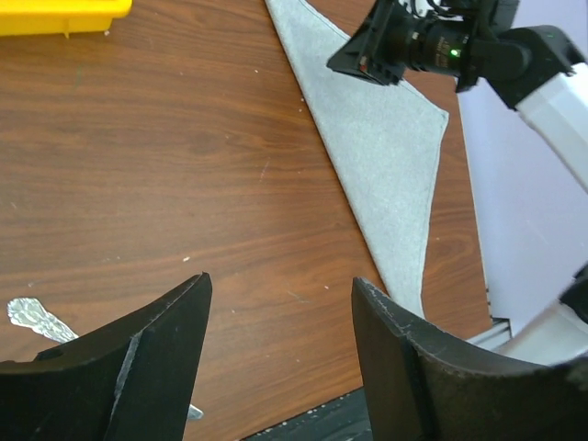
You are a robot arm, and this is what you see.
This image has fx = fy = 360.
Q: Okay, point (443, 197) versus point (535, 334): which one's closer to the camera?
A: Point (535, 334).
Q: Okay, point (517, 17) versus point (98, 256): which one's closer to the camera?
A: Point (98, 256).
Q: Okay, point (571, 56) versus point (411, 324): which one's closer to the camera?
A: Point (411, 324).
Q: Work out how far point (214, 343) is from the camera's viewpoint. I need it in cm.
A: 43.1 centimeters.
